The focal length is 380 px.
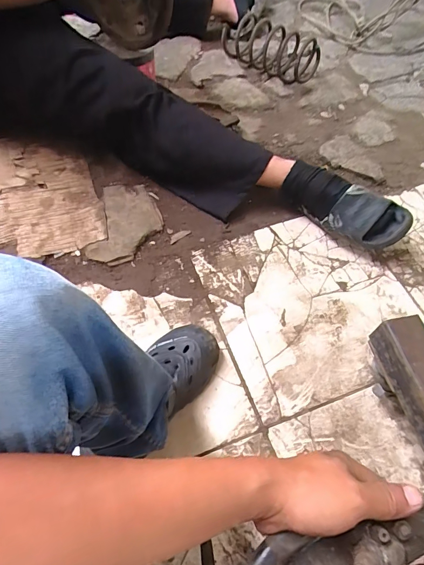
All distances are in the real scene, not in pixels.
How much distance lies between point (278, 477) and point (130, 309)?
0.53 m

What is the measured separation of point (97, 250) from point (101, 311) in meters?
0.51

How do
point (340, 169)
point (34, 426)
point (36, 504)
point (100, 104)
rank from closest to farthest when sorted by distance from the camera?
1. point (36, 504)
2. point (34, 426)
3. point (100, 104)
4. point (340, 169)

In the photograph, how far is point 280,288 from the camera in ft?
2.58

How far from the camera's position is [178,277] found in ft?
2.64

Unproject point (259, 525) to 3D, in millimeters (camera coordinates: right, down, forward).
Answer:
(36, 186, 290)

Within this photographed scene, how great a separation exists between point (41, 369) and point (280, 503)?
0.631ft

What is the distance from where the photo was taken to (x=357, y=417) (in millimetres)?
655

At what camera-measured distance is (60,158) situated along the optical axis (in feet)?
3.04

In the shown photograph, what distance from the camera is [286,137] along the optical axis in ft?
3.32

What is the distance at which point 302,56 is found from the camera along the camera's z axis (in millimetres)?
1088

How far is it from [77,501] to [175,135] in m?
0.73

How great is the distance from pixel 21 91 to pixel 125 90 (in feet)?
0.76

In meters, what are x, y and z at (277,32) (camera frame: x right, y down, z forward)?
(0.195, -0.745, 1.130)

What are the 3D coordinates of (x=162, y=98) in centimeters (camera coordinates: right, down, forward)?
(-10.5, -38.9, 80.5)

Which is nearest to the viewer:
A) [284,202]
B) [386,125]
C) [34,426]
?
[34,426]

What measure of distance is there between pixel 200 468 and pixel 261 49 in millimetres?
1242

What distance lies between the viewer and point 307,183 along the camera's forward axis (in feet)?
2.58

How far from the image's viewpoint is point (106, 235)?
2.676 ft

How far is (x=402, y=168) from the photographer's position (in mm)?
953

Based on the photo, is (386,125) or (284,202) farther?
(386,125)

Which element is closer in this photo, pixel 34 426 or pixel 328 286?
pixel 34 426

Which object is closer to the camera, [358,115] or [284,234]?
[284,234]
